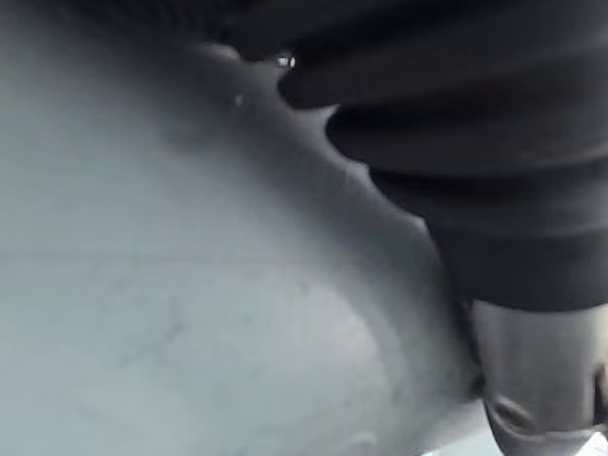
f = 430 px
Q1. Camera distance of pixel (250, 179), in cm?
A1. 7.2 cm

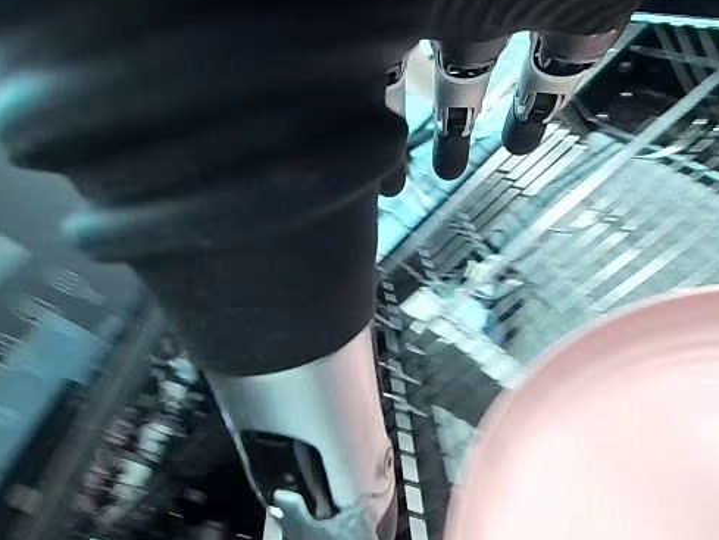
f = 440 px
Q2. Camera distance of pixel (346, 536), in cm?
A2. 8.2 cm

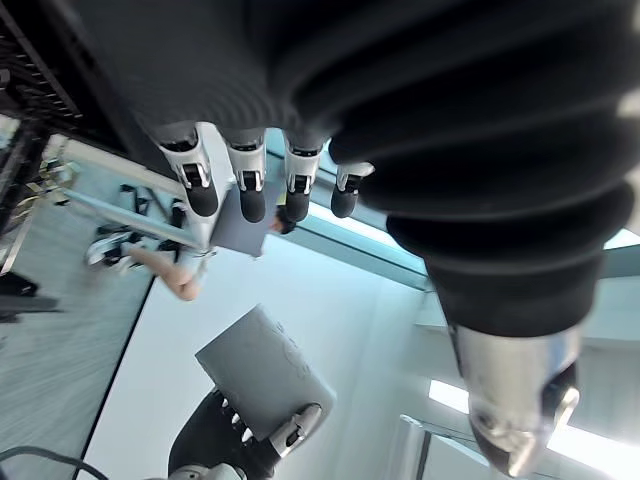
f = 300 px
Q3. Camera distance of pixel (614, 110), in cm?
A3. 6.7 cm

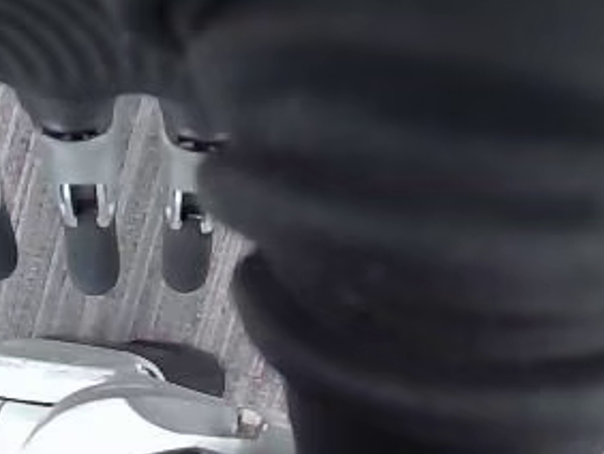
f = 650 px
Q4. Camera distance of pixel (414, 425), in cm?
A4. 6.9 cm

